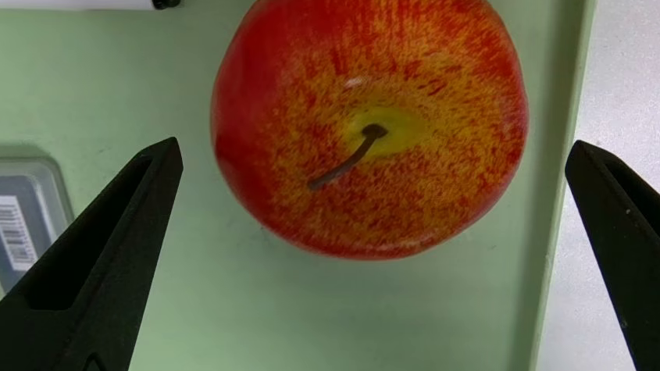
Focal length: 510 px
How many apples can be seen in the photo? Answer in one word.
One

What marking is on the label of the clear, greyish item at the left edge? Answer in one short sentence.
The label has a barcode printed on it.

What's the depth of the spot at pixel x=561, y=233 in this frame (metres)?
0.193 m

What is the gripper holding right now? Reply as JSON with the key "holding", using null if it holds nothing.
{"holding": null}

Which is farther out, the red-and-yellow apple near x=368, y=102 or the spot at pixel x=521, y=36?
The spot at pixel x=521, y=36

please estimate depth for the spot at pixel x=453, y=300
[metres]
0.209 m

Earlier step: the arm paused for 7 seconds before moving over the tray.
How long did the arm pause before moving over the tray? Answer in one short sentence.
The arm paused for 7 seconds.

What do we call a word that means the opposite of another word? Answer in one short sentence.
A word that means the opposite of another is called an antonym.

